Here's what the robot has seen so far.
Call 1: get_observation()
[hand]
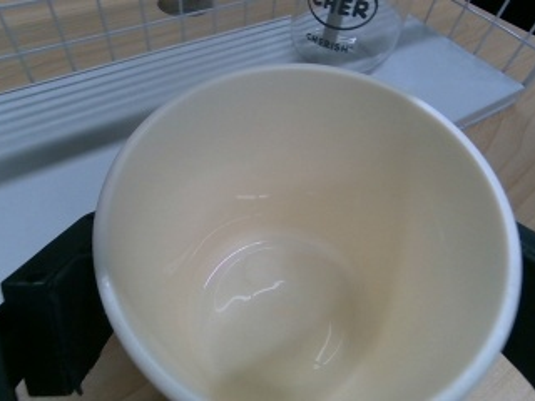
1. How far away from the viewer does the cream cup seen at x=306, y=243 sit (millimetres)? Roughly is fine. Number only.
132
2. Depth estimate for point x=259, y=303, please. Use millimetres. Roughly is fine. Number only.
118
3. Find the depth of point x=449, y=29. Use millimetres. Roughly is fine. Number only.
334
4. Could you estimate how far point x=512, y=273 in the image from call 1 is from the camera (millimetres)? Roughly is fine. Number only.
67
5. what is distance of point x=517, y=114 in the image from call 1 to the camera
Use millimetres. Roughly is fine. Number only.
267
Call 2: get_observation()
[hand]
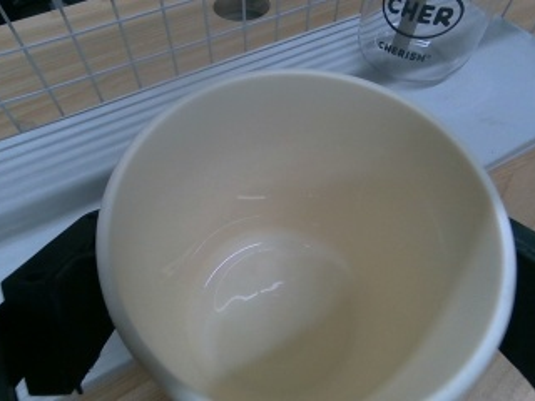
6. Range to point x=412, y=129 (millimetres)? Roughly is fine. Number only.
90
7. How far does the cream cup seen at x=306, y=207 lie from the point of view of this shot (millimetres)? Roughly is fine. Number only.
120
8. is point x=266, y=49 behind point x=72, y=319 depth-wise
Yes.
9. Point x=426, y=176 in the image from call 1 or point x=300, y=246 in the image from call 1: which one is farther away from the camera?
point x=300, y=246 in the image from call 1
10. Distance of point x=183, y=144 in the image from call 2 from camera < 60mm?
No.
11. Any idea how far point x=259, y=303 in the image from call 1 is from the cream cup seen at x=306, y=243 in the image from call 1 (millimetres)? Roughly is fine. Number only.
28
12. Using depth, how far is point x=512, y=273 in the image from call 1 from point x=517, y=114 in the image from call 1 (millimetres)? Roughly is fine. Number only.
253
